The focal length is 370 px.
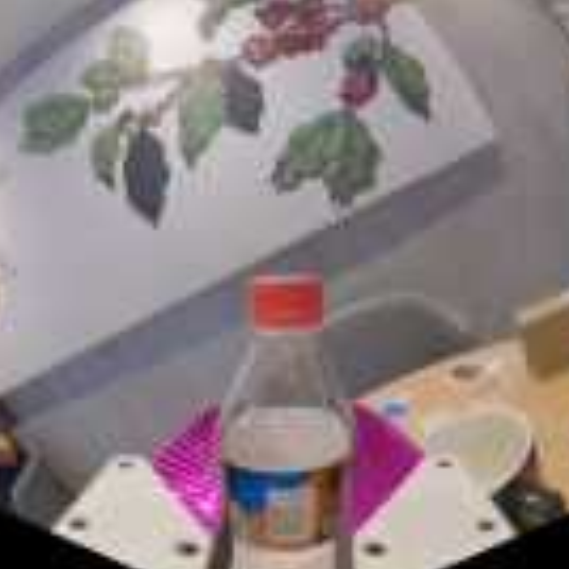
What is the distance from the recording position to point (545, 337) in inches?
12.26

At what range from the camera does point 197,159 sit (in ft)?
3.891

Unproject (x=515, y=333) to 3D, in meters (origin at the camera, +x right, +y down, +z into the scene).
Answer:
(0.941, 0.214, 1.297)

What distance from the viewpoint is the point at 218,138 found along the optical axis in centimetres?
117.8

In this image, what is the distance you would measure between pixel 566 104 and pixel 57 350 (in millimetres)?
2481

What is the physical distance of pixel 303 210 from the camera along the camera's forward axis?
1204 millimetres

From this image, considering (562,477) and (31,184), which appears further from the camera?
(31,184)

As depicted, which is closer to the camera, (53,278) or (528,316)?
(528,316)

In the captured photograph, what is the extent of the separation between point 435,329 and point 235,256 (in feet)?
2.192

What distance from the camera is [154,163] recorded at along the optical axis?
3.894 feet

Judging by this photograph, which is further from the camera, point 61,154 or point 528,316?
point 61,154

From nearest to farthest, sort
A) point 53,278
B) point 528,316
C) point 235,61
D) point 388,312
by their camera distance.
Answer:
point 528,316 → point 388,312 → point 235,61 → point 53,278

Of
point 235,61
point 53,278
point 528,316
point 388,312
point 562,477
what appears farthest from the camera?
point 53,278

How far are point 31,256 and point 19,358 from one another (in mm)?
458

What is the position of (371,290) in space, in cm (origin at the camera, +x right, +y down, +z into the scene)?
(30.4, 2.4, 127.7)

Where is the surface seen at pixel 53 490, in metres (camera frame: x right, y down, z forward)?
(-0.990, 0.905, 1.161)

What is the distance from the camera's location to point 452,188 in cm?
123.3

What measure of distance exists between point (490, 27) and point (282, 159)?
1.171 metres

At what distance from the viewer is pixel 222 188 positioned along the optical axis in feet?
3.926

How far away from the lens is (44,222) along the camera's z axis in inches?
47.65

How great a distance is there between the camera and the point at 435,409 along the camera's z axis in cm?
39.9

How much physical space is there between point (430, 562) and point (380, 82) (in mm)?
1378

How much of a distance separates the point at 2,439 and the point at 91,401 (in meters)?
0.523
